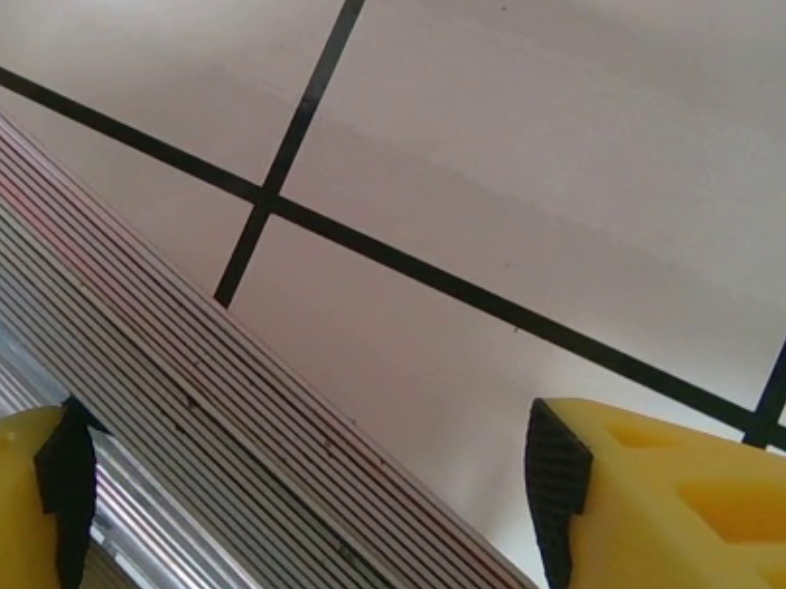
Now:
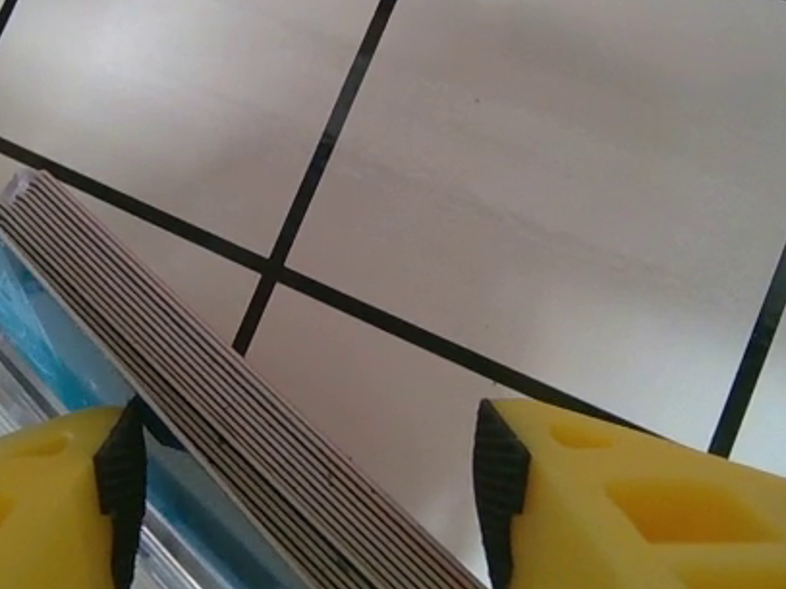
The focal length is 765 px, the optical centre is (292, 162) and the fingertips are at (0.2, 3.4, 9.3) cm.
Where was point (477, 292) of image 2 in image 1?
[492, 231]
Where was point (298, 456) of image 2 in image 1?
[289, 423]
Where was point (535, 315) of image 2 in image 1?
[557, 257]
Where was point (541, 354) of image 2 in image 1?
[568, 297]
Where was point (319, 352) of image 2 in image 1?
[318, 291]
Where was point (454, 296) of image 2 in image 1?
[471, 232]
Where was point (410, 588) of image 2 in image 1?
[431, 580]
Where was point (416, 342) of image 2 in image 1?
[428, 282]
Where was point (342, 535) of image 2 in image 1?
[344, 517]
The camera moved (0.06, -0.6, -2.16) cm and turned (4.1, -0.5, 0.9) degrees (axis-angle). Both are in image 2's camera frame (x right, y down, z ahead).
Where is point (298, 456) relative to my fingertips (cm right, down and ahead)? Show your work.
Same point in image 1: (289, 423)
Lens distortion: small
Without the rotation = (289, 423) rotated by (-4.1, 0.5, -0.9) degrees = (300, 486)
Parallax in y = 486 − 456 = 30 px
Pixels from centre = 486 − 162 = 324 px
Depth = (focal length × move down − pixels from centre × move ahead) ÷ parallax = (765 × (-0.6) − 324 × (-2.16)) ÷ 30 = (-459 − (-699.84)) ÷ 30 = 240.84 ÷ 30 = 8.0 cm
Right of the camera = (x − centre x) × depth ÷ focal length = (298 − 292) × 8.0 ÷ 765 = 0.1 cm
Down from the camera = (y − centre y) × depth ÷ focal length = (456 − 162) × 8.0 ÷ 765 = 3.1 cm
From the fingertips = (right, down, depth) − fingertips = (0.1, 3.1, 8.0) − (0.2, 3.4, 9.3) = (-0.1, -0.3, -1.3) cm
Between the fingers? yes
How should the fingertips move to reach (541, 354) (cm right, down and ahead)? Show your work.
Same point in image 1: (568, 297)
Lens distortion: small
Without the rotation = (568, 297) rotated by (-4.1, 0.5, -0.9) degrees = (582, 350)
Parallax in x = 582 − 541 = 41 px
Pixels from centre = 582 − 292 = 290 px
Depth = (focal length × move right − pixels from centre × move ahead) ÷ parallax = (765 × 0.06 − 290 × (-2.16)) ÷ 41 = (45.9 − (-626.4)) ÷ 41 = 672.3 ÷ 41 = 16.4 cm
Right of the camera = (x − centre x) × depth ÷ focal length = (541 − 292) × 16.4 ÷ 765 = 5.3 cm
Down from the camera = (y − centre y) × depth ÷ focal length = (354 − 162) × 16.4 ÷ 765 = 4.1 cm
From the fingertips = (right, down, depth) − fingertips = (5.3, 4.1, 16.4) − (0.2, 3.4, 9.3) = (5.1, 0.7, 7.1) cm
Between the fingers? no
